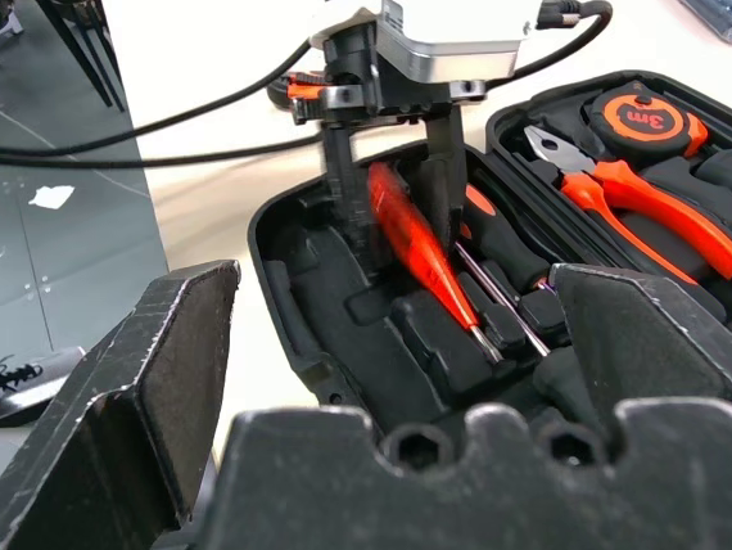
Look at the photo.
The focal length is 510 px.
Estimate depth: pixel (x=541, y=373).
20.9cm.
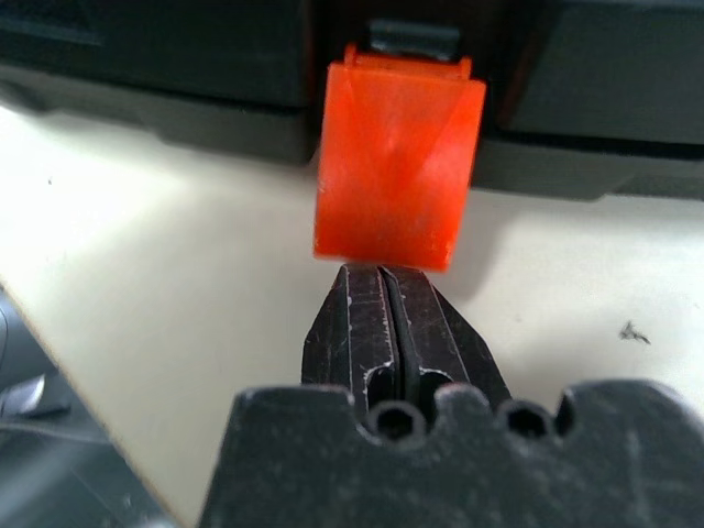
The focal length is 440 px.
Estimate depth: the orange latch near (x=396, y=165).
8.3cm.
